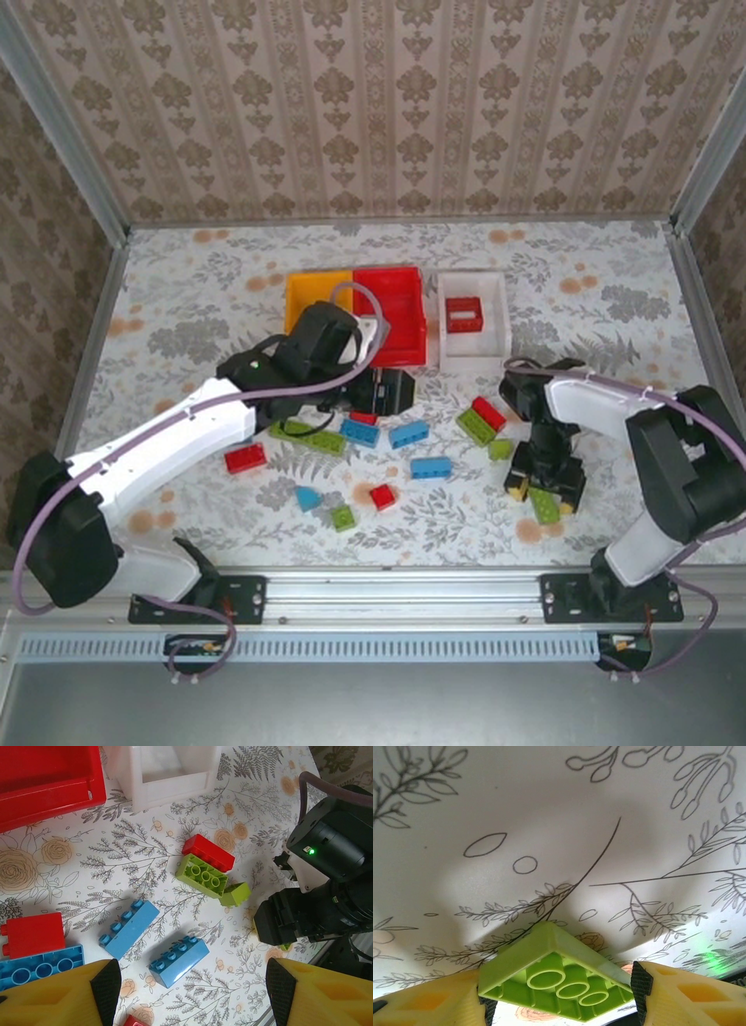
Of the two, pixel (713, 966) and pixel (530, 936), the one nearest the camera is pixel (530, 936).
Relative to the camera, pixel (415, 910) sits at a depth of 0.062 m.
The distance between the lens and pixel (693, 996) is 0.071 m.
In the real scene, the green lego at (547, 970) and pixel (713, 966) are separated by 0.116 m, point to point.
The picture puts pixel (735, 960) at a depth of 0.136 m.
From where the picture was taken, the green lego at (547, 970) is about 0.071 m away.
